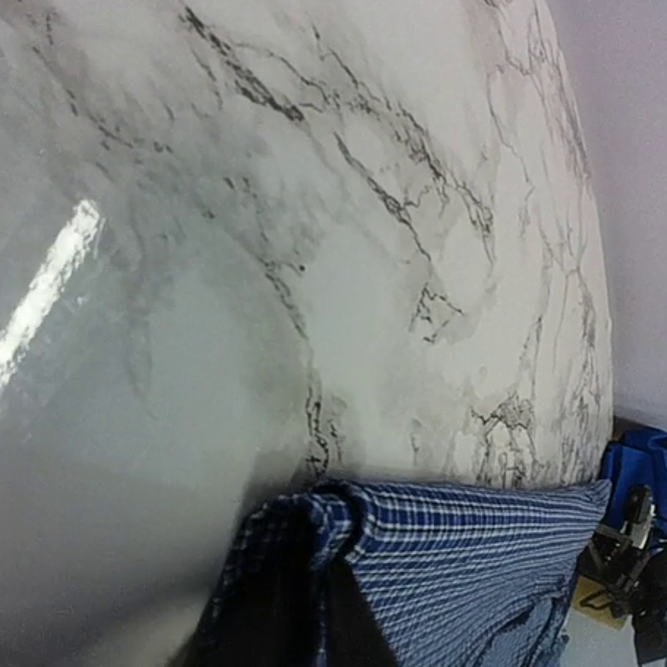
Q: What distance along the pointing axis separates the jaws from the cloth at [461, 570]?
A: about 4.1 centimeters
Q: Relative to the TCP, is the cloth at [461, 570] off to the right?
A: yes
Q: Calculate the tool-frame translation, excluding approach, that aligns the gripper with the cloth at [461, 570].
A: right: 5.5 centimeters, then down: 5.5 centimeters
